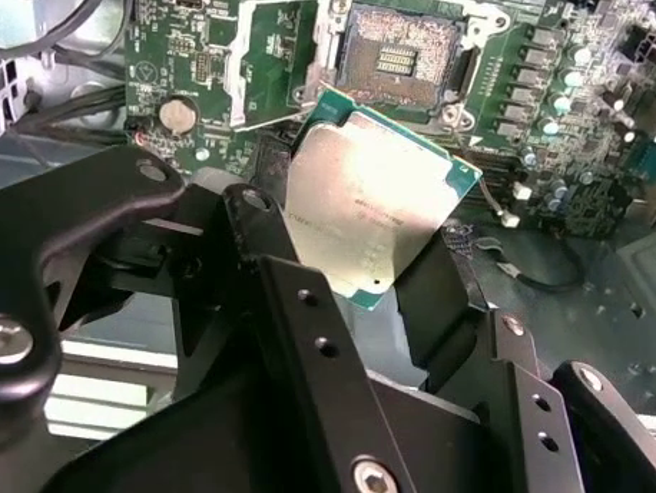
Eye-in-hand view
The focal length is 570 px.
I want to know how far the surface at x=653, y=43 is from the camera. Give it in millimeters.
Estimated at 287 mm.
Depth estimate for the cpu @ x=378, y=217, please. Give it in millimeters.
It's 147 mm away.
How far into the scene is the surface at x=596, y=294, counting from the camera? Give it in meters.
Somewhere near 0.318 m.
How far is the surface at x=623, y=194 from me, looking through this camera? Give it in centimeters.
33.1 cm, roughly.
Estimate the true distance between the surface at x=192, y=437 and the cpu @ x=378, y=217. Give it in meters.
My estimate is 0.091 m.
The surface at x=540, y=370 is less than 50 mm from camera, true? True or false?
false
